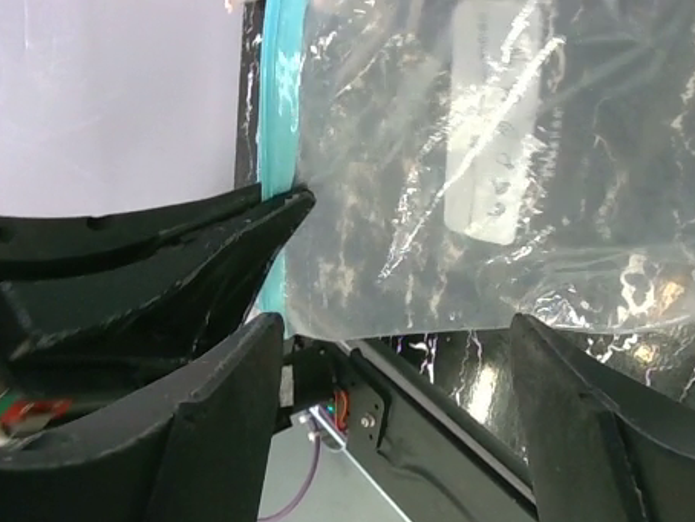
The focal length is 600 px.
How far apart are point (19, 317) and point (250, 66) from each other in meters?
0.584

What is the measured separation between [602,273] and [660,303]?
0.137ft

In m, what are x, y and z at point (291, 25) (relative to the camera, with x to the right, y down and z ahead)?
(-0.018, -0.077, 0.195)

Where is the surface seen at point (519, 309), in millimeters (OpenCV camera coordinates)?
(128, 36, 438)

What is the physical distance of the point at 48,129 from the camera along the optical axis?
68.8cm

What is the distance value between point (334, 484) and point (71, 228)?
0.586 meters

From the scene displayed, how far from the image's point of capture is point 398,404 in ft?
1.912

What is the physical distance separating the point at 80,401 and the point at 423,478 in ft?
1.472

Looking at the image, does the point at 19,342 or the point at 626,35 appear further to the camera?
the point at 626,35

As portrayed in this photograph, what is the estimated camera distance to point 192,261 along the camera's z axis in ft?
0.715

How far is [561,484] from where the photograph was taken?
0.327 feet

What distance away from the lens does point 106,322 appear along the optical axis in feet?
0.612

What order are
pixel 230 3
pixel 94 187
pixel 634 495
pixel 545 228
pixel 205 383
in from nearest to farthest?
pixel 634 495 < pixel 205 383 < pixel 545 228 < pixel 230 3 < pixel 94 187

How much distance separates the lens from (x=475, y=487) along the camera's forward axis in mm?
515

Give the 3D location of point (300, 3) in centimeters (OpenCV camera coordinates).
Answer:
(-1.5, -8.3, 19.2)

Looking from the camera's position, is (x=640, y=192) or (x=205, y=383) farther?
(x=640, y=192)

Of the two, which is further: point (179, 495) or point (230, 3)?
point (230, 3)

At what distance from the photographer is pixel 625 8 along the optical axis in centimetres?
33.1

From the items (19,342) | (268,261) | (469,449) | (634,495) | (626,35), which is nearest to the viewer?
(634,495)

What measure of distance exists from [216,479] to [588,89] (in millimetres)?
345

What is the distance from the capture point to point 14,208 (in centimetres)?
70.7

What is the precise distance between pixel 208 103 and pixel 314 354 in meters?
0.360

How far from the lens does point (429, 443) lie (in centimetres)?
55.6
